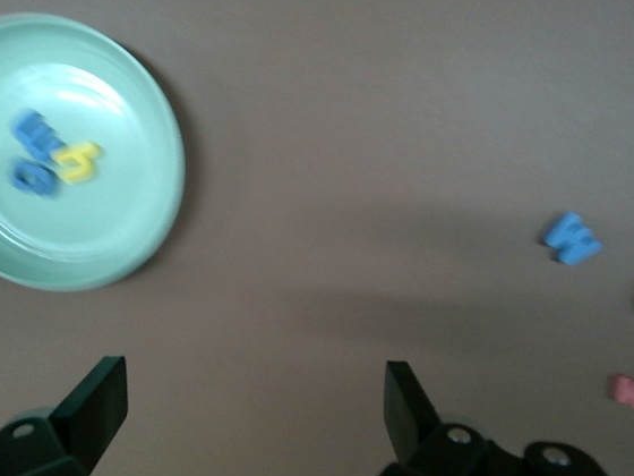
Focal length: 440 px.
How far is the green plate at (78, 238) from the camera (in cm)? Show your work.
Actual span ≈ 20.0 cm
Opposite edges: (51, 16), (51, 289)
Span in the image = 289 − 16 = 273 px
Depth = focal length × actual span ÷ span in the image = 440 × 20.0 ÷ 273 = 32.2 cm
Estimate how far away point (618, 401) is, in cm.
38.5
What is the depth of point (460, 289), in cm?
36.8
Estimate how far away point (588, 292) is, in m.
0.369
